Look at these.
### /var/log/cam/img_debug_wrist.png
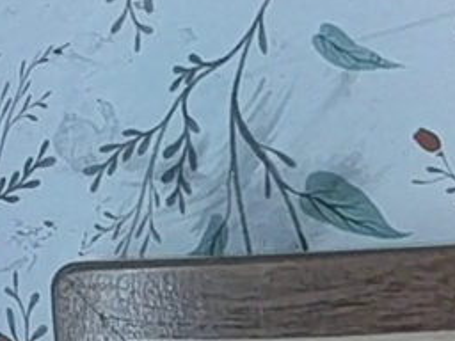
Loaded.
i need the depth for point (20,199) 19.1 centimeters
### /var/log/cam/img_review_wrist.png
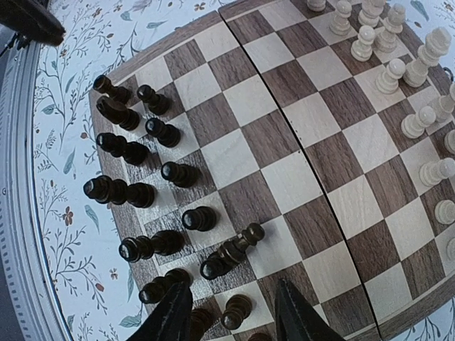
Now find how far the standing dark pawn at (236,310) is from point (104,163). 14.7 centimeters
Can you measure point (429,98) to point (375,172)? 7.6 centimeters
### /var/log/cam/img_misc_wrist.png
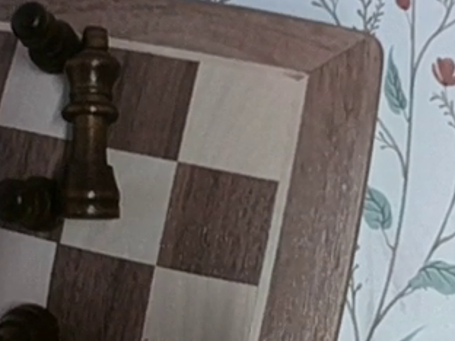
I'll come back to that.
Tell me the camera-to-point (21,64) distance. 14.6 centimeters
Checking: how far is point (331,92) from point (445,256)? 7.3 centimeters
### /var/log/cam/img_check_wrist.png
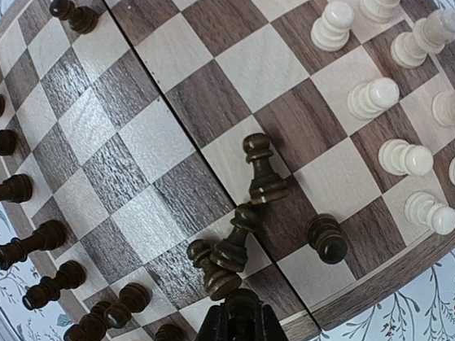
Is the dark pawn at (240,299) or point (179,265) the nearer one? The dark pawn at (240,299)
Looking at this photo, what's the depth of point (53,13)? 10.1 centimeters
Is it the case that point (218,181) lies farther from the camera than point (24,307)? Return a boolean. False
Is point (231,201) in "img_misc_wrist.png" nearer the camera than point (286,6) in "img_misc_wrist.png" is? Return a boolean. True
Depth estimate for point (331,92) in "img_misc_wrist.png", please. 14.4 centimeters
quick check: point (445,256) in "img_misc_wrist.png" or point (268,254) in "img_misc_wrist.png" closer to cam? Point (268,254) in "img_misc_wrist.png"
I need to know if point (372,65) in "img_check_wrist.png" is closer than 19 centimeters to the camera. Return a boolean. True
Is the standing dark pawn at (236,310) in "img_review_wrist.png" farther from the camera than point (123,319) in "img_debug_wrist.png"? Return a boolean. False
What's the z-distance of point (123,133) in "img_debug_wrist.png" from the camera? 18.4 centimeters
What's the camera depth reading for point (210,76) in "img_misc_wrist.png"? 14.5 centimeters
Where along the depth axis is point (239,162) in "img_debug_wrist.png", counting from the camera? 17.5 centimeters
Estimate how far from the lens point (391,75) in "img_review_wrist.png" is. 12.0 centimeters
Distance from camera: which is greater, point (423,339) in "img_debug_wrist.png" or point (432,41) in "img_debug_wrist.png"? Point (432,41) in "img_debug_wrist.png"
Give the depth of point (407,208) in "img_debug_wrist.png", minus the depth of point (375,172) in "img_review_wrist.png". 3.3 centimeters
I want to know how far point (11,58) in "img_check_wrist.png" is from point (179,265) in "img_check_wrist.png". 17.3 centimeters
